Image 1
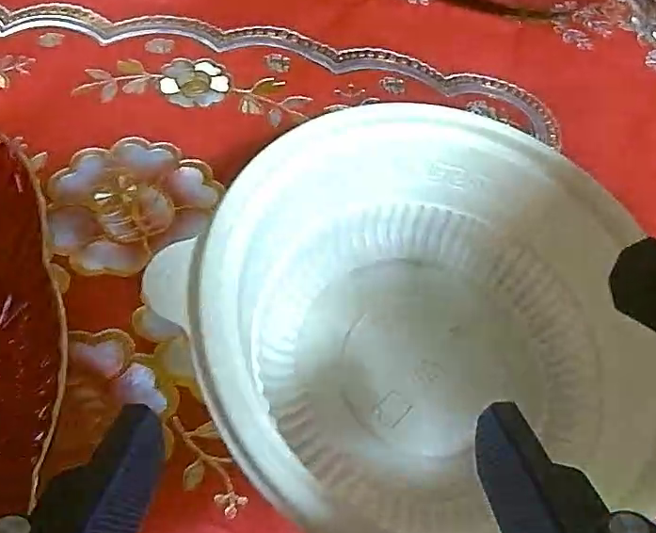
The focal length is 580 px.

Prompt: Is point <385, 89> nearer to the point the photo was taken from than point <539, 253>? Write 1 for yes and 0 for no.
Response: 0

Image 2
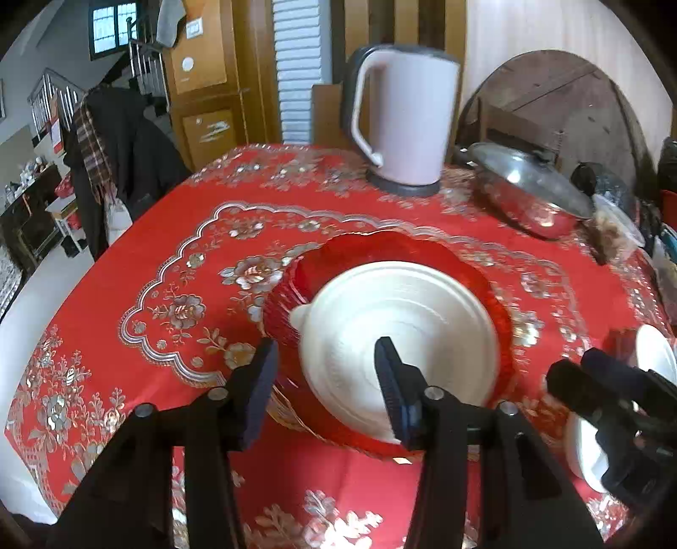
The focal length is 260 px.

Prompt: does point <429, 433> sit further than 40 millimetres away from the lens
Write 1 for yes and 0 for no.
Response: 1

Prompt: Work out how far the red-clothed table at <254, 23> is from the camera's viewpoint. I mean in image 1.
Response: 247 millimetres

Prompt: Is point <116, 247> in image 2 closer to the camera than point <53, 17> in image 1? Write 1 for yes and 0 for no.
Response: 0

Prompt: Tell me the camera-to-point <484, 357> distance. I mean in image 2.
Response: 161 millimetres

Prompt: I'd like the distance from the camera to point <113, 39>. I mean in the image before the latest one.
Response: 227 millimetres

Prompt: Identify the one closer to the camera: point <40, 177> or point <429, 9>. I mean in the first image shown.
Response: Point <40, 177>

